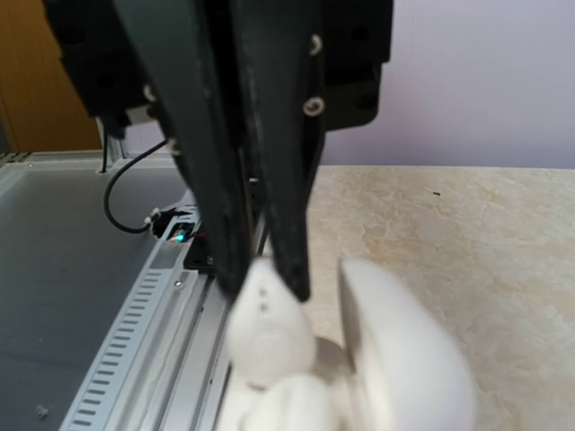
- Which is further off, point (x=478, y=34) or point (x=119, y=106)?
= point (x=478, y=34)
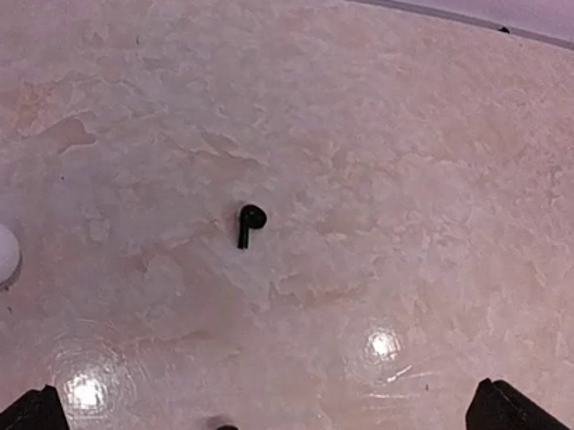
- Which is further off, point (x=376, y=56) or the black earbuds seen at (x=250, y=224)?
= point (x=376, y=56)
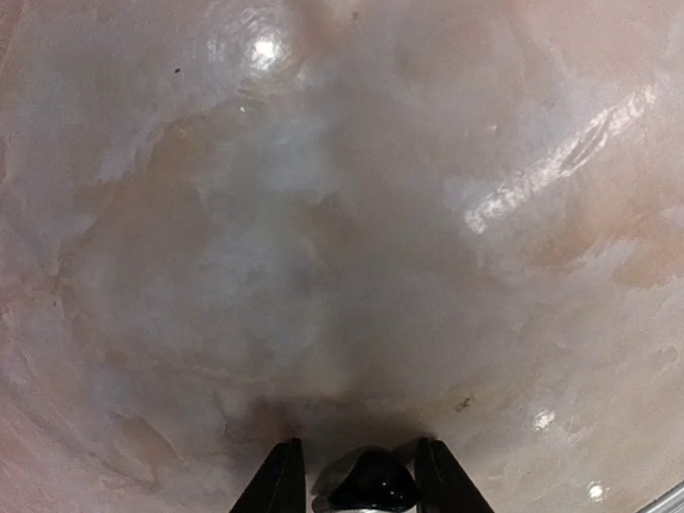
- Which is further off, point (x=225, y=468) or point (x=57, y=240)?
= point (x=225, y=468)
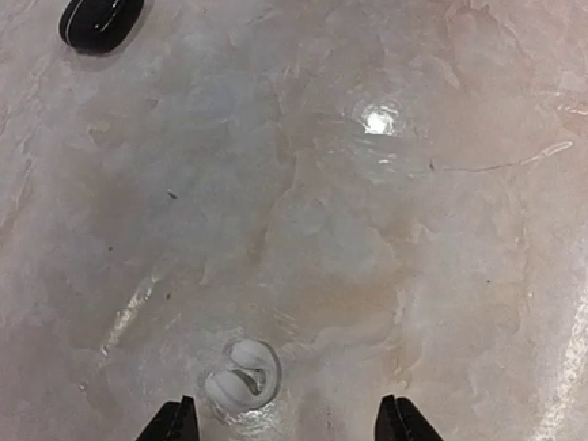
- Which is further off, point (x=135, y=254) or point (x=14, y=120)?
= point (x=14, y=120)
